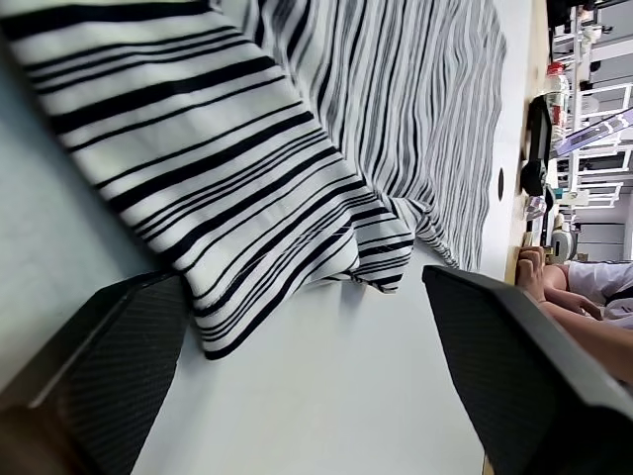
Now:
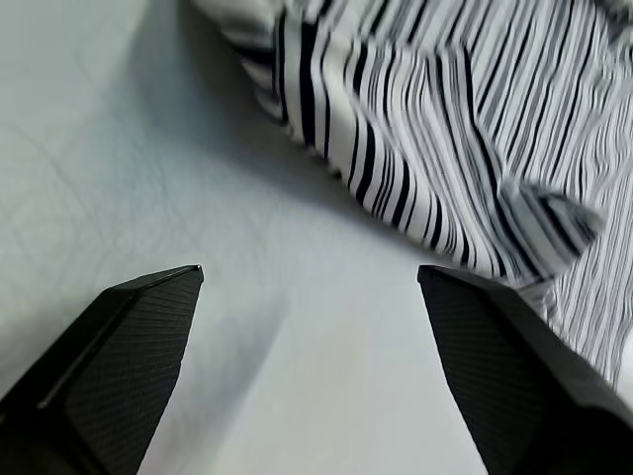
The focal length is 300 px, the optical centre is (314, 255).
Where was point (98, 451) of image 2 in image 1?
on the gripper
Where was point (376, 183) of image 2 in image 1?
moved
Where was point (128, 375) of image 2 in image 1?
on the gripper
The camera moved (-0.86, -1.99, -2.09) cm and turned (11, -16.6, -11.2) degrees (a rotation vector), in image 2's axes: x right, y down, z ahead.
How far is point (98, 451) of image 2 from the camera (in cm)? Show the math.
In image 1: it moves with the camera, so can't triangulate
Depth ≈ 5.6 cm
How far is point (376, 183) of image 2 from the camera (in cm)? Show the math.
In image 1: it moved, so can't triangulate
Depth ≈ 13.7 cm
